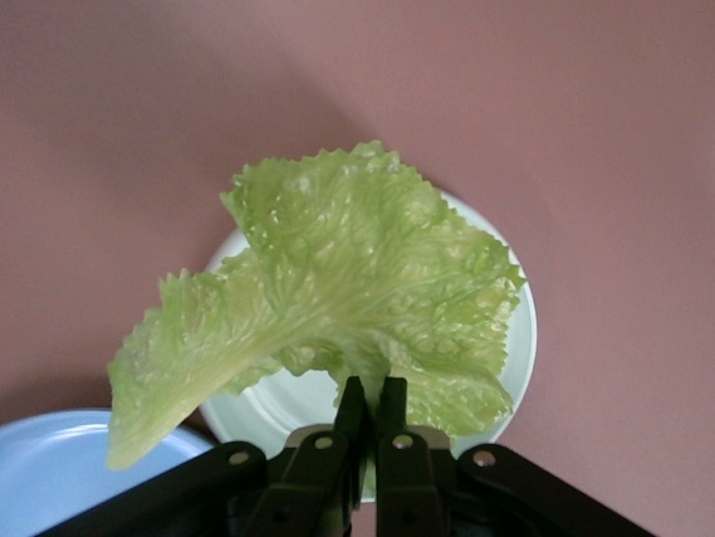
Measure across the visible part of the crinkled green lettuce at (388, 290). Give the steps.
Actual size ~ 11.5 cm
Edges: (145, 314), (521, 278)
Apparent size = sqrt((521 - 145)**2 + (314 - 278)**2) = 378 px
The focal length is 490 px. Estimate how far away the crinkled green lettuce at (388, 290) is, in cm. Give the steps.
Distance from the camera = focal length * actual size / apparent size = 490 * 11.5 / 378 = 14.9 cm
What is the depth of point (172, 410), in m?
0.135
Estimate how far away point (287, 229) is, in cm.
14.1
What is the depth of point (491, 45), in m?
0.282
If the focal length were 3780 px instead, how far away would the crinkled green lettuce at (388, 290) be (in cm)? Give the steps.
Distance from the camera = focal length * actual size / apparent size = 3780 * 11.5 / 378 = 115.0 cm
